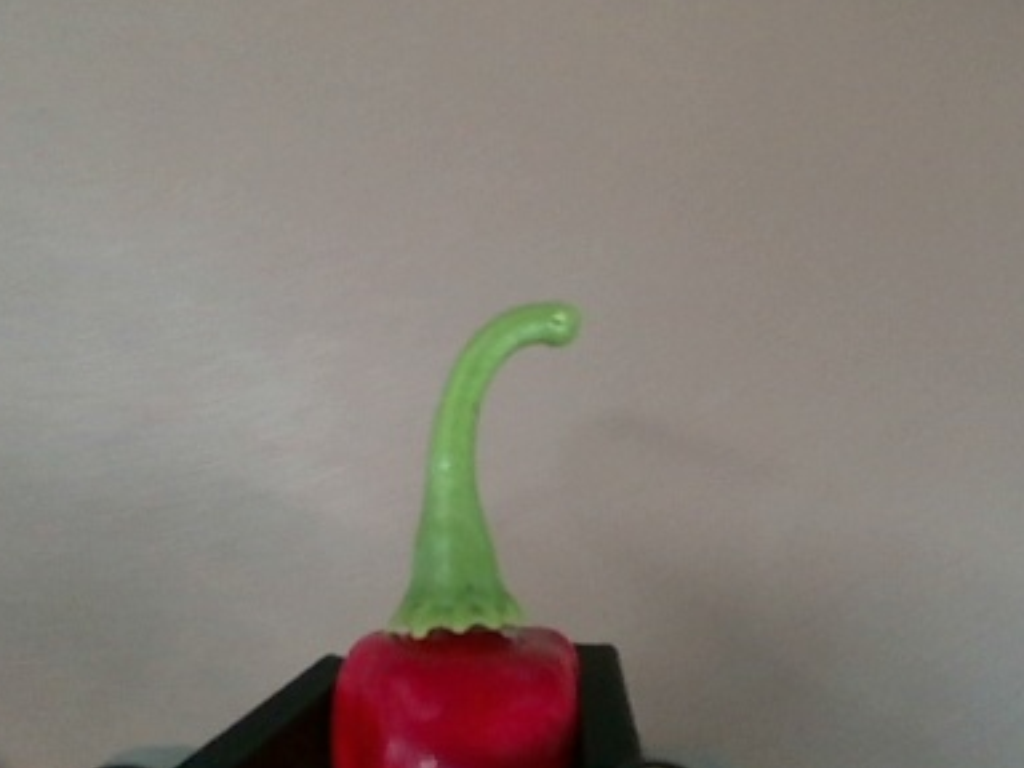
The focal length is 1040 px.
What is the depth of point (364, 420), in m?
0.260
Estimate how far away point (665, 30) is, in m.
0.278
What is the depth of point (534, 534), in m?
0.256
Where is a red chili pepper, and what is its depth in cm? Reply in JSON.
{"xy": [454, 700], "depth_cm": 12.4}
